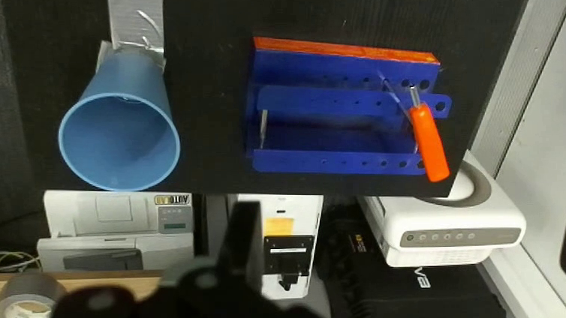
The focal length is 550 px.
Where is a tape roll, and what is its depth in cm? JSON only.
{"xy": [31, 294], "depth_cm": 90.3}
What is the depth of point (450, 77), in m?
0.576
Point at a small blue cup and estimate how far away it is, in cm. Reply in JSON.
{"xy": [117, 129], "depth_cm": 49.0}
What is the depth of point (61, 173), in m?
0.573
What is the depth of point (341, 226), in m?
1.746
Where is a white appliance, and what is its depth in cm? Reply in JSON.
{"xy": [447, 230], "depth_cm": 146.3}
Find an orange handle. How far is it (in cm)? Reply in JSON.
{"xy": [421, 115], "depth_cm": 41.8}
